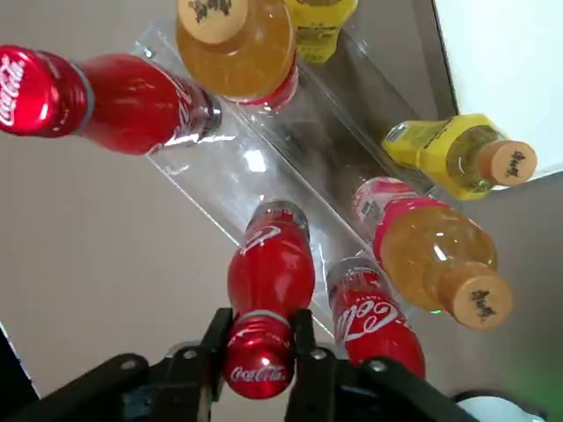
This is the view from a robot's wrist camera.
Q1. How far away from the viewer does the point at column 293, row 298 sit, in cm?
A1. About 16.2 cm.

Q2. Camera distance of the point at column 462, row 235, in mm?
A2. Close to 204 mm.

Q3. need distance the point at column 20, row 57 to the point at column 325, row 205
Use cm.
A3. Just about 23.5 cm.

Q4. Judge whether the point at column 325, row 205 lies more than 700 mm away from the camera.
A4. no

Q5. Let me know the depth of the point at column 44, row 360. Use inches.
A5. Looks like 21.0 in.

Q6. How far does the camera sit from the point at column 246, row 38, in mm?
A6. Depth: 147 mm.

